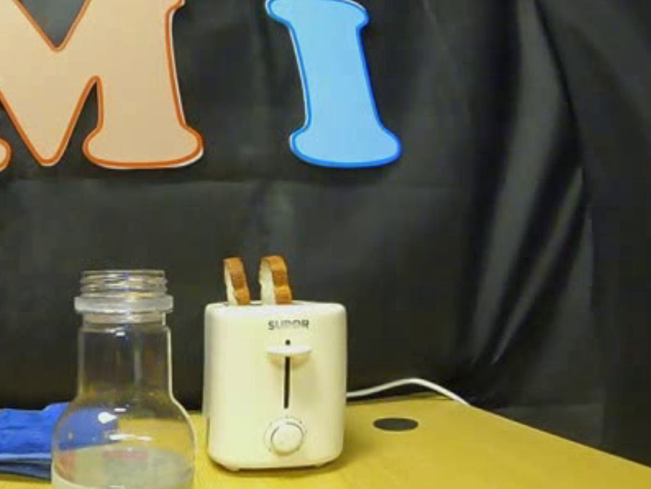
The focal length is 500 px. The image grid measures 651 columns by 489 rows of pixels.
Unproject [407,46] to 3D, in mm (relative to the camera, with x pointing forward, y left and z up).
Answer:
(742, -188, 361)

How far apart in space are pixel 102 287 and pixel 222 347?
0.871 feet

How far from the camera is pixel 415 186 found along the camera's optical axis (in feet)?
2.433

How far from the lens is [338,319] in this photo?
469 millimetres

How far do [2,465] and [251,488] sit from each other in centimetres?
22.3

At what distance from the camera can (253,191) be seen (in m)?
0.641

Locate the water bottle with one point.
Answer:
[123, 466]

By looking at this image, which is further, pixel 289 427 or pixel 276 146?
pixel 276 146

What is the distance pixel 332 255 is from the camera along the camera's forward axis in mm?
690

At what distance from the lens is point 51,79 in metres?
0.526

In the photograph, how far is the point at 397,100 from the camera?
2.389ft

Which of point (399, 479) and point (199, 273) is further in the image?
point (199, 273)

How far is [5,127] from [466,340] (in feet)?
2.549

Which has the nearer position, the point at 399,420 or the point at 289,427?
the point at 289,427

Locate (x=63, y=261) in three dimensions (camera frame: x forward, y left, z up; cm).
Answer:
(54.1, 31.8, -2.1)

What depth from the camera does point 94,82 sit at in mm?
545

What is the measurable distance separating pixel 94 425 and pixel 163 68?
1.803 feet

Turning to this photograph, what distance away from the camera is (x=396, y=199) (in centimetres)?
72.7
